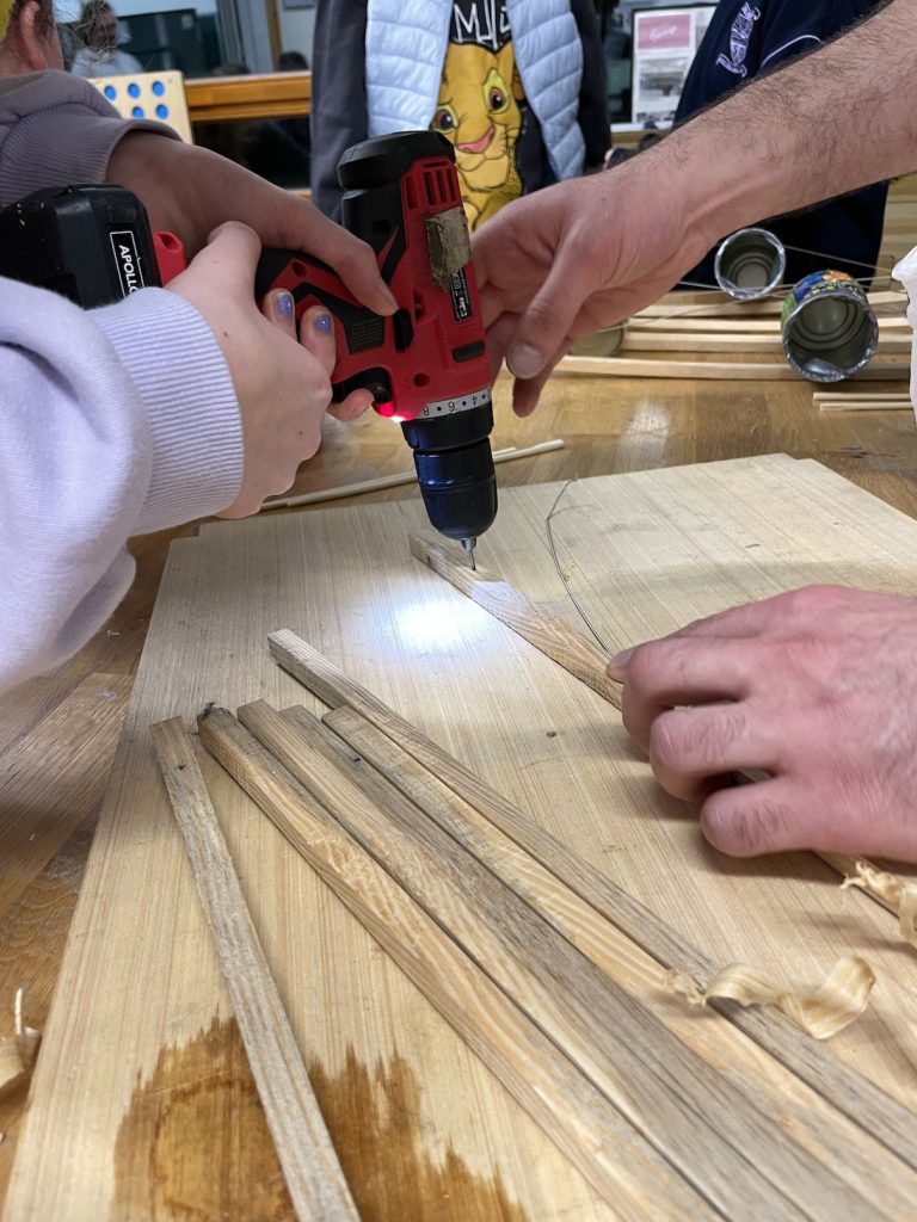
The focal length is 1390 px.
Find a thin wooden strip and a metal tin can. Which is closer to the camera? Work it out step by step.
Thin wooden strip: pixel (397, 479), depth ≈ 102.5 cm
Metal tin can: pixel (828, 326), depth ≈ 112.9 cm
Comparison: 102.5 < 112.9
Answer: thin wooden strip
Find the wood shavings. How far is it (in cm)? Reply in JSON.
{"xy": [794, 1005], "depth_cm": 53.3}
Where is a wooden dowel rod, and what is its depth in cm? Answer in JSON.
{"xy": [708, 369], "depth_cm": 119.6}
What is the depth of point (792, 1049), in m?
0.52
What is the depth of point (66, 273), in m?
0.66
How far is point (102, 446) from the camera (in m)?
0.57
